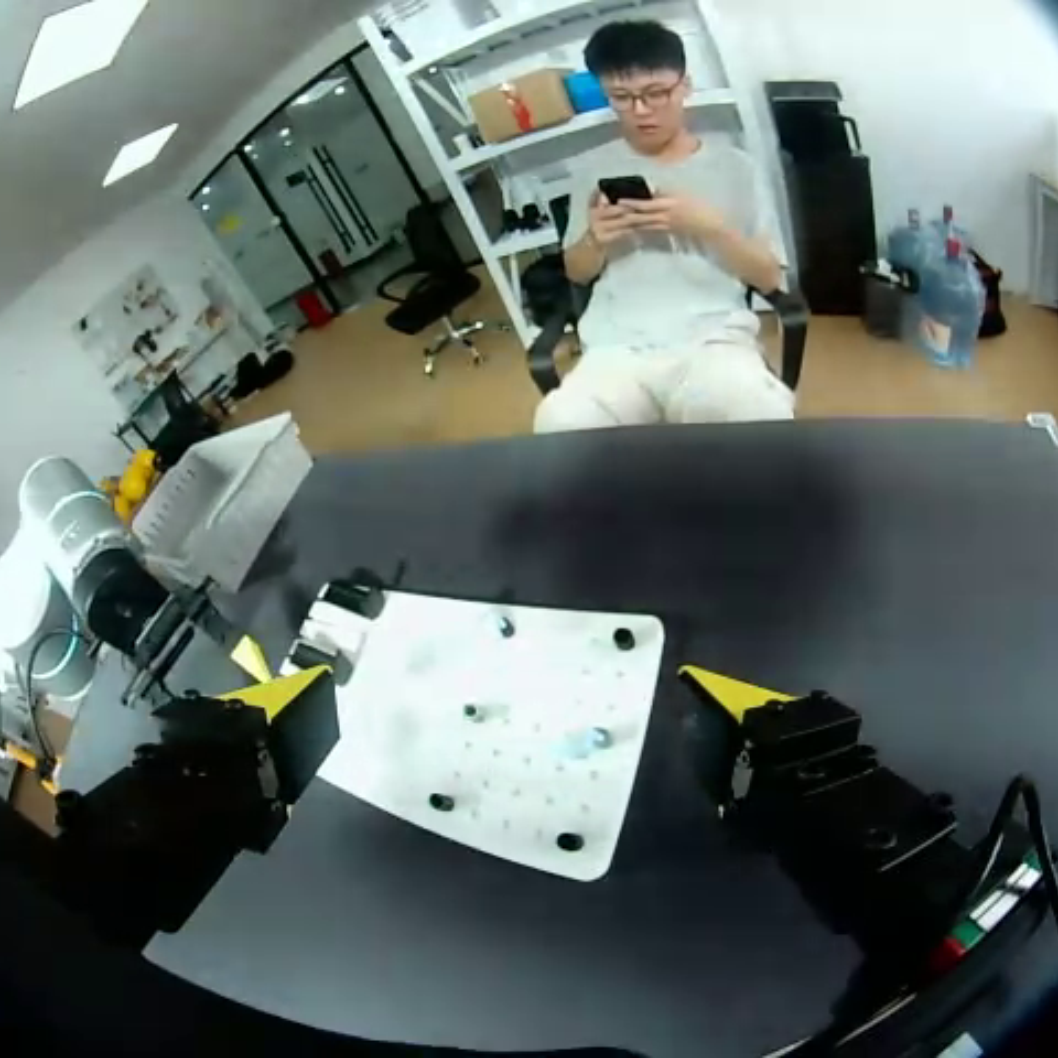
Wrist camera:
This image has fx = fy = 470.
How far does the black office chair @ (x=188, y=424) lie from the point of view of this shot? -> about 262.6 centimetres
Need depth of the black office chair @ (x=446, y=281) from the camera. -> about 213.5 centimetres
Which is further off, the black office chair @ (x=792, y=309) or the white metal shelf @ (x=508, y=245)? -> the white metal shelf
